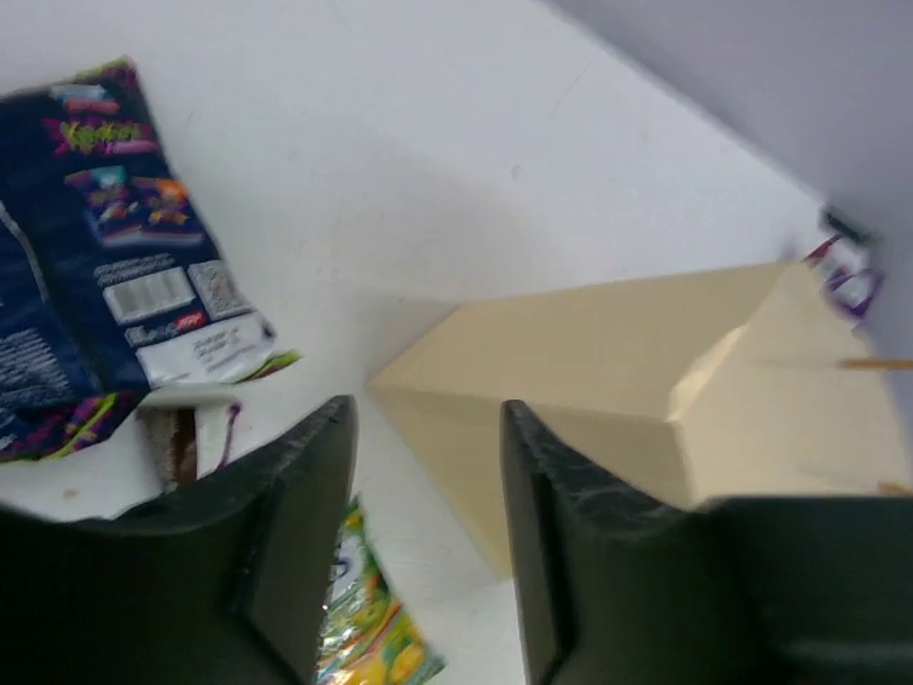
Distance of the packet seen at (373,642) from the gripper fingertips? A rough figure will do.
Around 0.30m
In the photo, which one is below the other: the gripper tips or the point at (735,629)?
The point at (735,629)
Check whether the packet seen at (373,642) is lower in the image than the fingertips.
Yes
